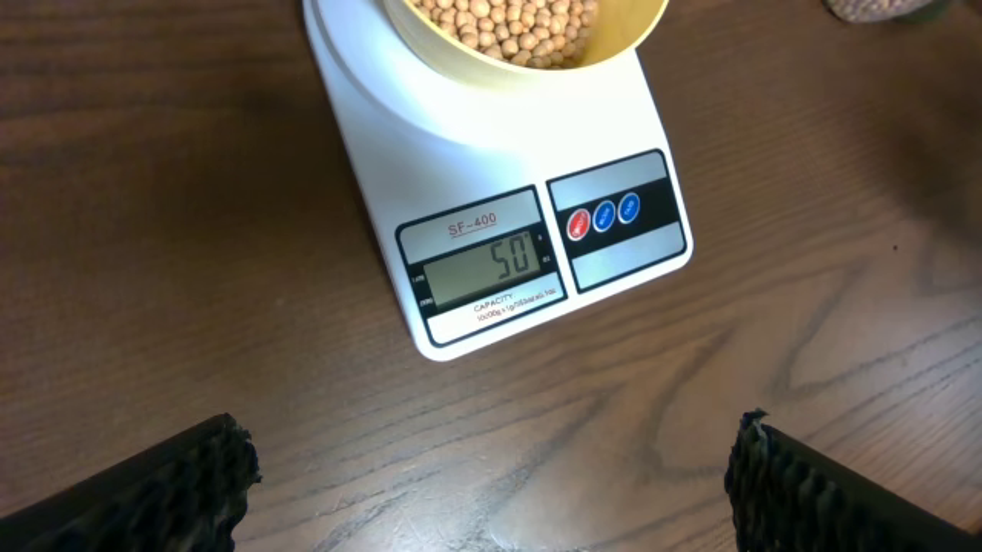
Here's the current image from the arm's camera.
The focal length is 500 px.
Question: How distant is the scale near <519, 183> from the gripper fingertips, in centimetres? Answer in JSON.
Answer: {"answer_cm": 15.1}

Question: In order to align with the yellow bowl near <458, 59>, should the arm translate left or right? Answer in JSON.
Answer: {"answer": "left"}

Question: Still short of the yellow bowl near <458, 59> after the jaws advance 7.1 centimeters straight ahead? Answer in JSON.
Answer: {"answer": true}

